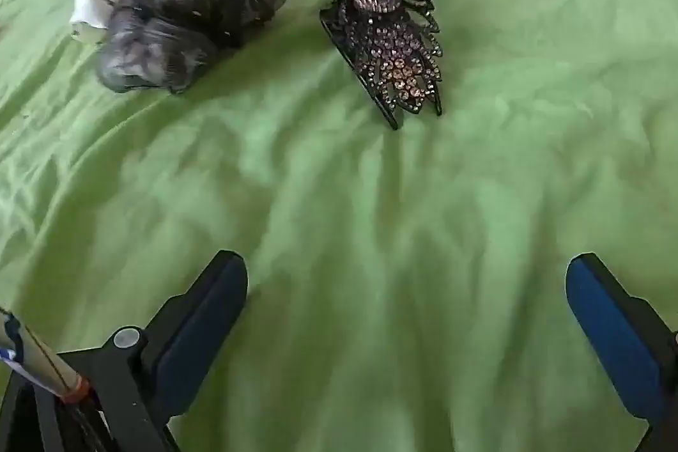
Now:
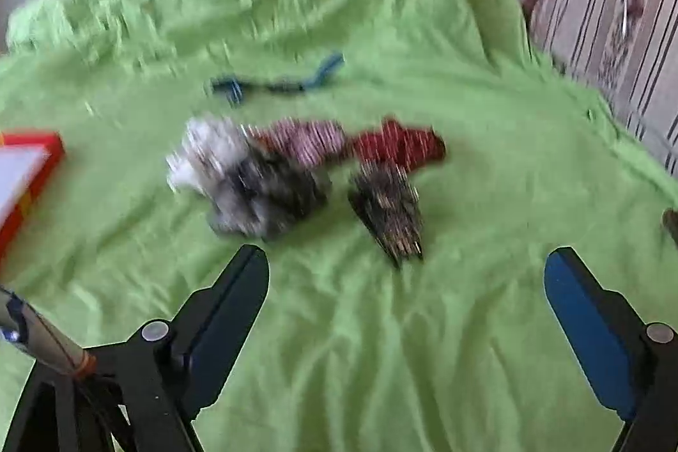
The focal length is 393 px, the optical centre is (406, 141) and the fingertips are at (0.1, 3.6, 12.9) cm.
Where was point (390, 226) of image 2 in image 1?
[383, 52]
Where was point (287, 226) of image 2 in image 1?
[201, 60]
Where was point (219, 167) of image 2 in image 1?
out of view
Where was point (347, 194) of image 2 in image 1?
[317, 4]
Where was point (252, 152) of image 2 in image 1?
out of view
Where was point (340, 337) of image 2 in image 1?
[274, 272]
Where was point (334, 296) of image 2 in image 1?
[272, 185]
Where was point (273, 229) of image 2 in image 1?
[175, 66]
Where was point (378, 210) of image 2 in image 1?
[362, 21]
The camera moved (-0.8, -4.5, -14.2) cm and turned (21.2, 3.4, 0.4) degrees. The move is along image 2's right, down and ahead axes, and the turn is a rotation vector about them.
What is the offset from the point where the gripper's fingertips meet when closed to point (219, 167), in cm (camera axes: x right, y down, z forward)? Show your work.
Match in image 1: out of view, so can't triangulate
Depth: about 33.5 cm
Right of the camera: about -17.4 cm
Down from the camera: about 2.4 cm
Offset = (right, down, depth) - fingertips = (-17.4, 2.4, 33.5) - (0.1, 3.6, 12.9) = (-17.5, -1.2, 20.6) cm
Between the fingers? no
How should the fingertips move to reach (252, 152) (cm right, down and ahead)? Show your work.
Match in image 1: out of view, so can't triangulate
Depth: about 34.6 cm
Right of the camera: about -14.3 cm
Down from the camera: about 1.0 cm
Offset = (right, down, depth) - fingertips = (-14.3, 1.0, 34.6) - (0.1, 3.6, 12.9) = (-14.4, -2.6, 21.7) cm
Between the fingers? no
